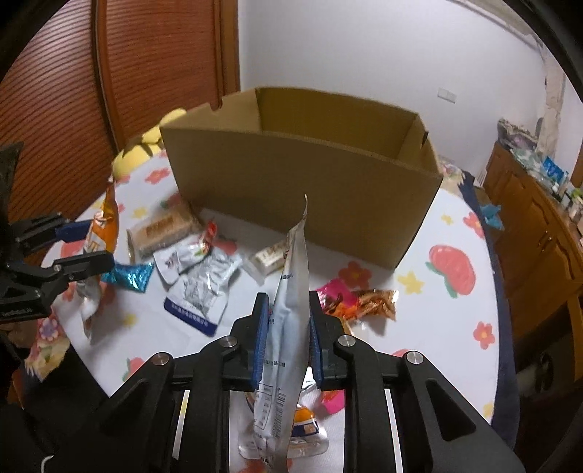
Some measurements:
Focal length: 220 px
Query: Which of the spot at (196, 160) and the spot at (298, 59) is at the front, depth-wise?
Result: The spot at (196, 160) is in front.
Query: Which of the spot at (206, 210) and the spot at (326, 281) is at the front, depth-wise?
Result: The spot at (326, 281) is in front.
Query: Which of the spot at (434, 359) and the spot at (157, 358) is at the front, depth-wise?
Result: The spot at (157, 358) is in front.
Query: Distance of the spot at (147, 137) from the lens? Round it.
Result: It's 0.58 m away.
